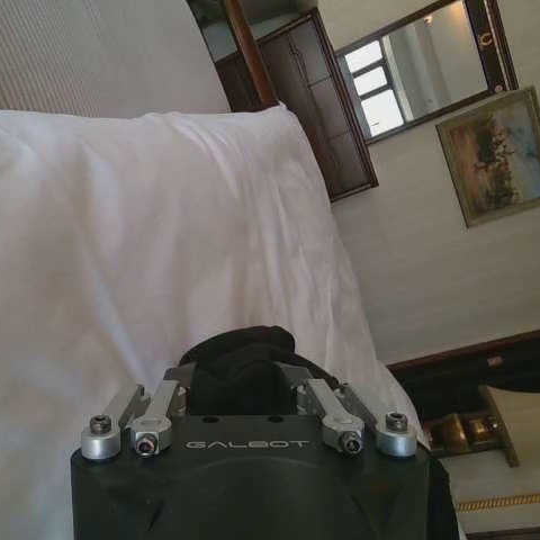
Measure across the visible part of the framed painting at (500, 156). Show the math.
Physical size: about 77.8 cm
Opposite edges: (484, 105), (517, 210)
Size in pixels = sqrt((517 - 484)^2 + (210 - 105)^2) = 110 px
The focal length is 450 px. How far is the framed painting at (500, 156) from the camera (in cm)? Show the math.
Distance from the camera = focal length * physical size / size in pixels = 450 * 77.8 / 110 = 318.3 cm
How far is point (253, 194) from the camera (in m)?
0.496
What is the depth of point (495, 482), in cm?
232.1
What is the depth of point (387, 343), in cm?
369.1
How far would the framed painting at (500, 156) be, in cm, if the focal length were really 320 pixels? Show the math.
Distance from the camera = focal length * physical size / size in pixels = 320 * 77.8 / 110 = 226.3 cm
